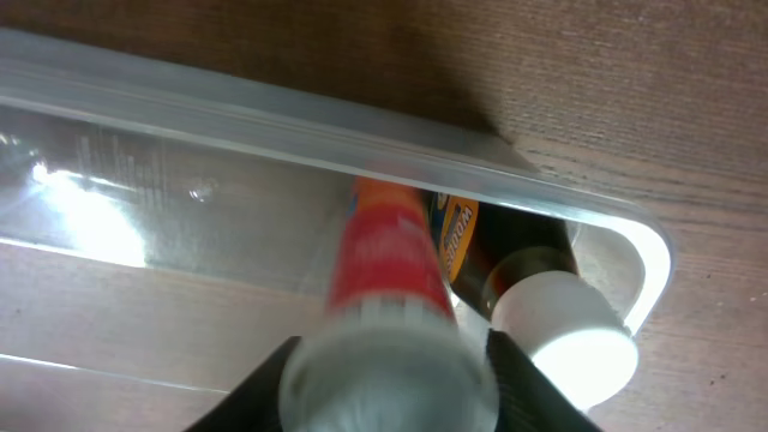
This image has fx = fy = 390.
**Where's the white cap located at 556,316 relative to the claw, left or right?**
Right, I think.

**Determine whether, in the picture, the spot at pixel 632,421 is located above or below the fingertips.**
In the picture, the spot at pixel 632,421 is below the fingertips.

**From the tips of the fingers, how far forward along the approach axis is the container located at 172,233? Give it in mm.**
116 millimeters from the fingertips.

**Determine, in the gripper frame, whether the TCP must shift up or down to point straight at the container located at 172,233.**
Shift down.

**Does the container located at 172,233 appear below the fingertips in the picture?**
No.

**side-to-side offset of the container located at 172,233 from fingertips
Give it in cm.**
It comes to 11 centimeters left.

